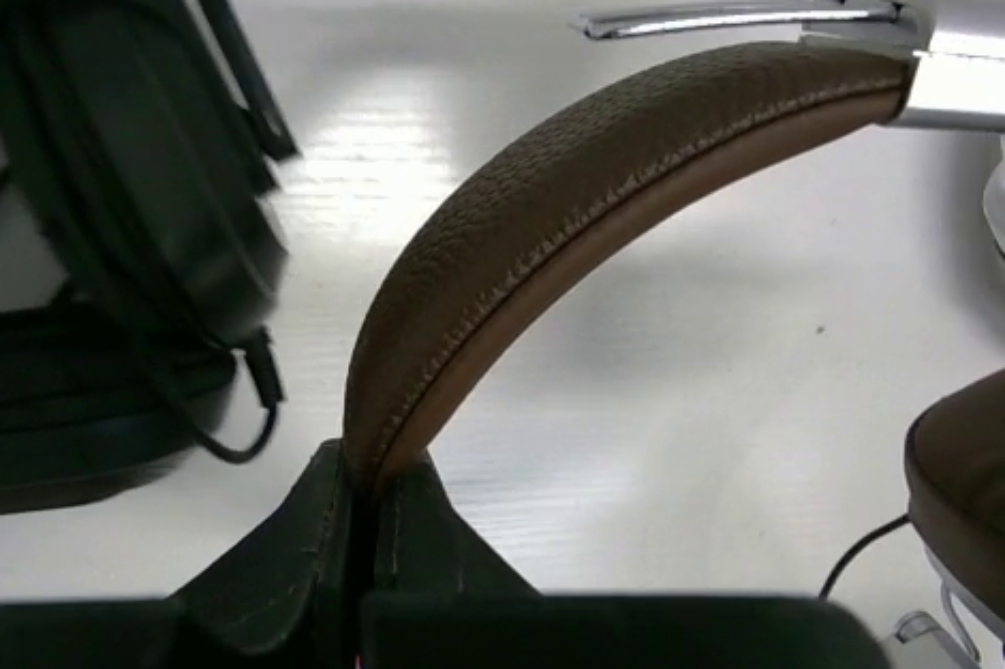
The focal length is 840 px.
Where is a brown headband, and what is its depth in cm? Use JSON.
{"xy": [653, 144], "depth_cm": 9.9}
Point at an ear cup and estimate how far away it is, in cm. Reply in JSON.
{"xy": [999, 454], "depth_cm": 15.1}
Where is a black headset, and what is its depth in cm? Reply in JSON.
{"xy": [63, 402], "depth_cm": 17.0}
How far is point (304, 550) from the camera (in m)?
0.092
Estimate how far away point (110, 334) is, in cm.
17.8
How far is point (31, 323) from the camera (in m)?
0.184
